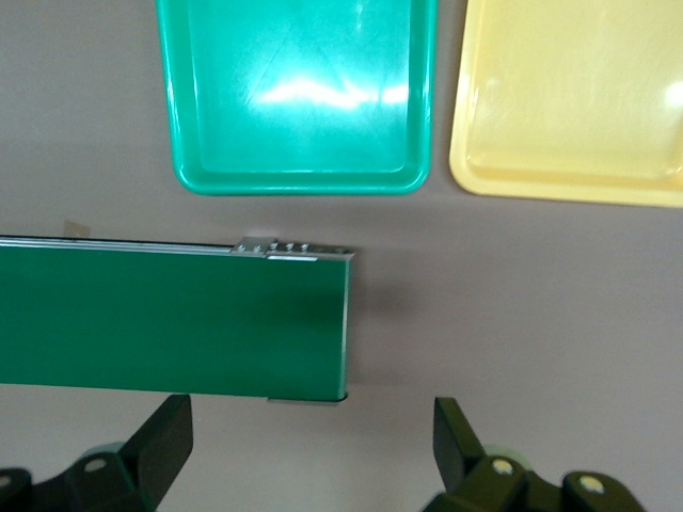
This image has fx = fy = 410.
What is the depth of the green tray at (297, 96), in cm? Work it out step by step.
Physical size ≈ 25.0 cm
Edge pixels: (167, 97), (431, 97)
Apparent size = 431 - 167 = 264 px
Depth = focal length · physical size / apparent size = 410 · 25.0 / 264 = 38.8 cm
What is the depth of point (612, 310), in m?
0.458
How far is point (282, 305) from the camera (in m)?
0.394
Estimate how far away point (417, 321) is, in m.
0.469
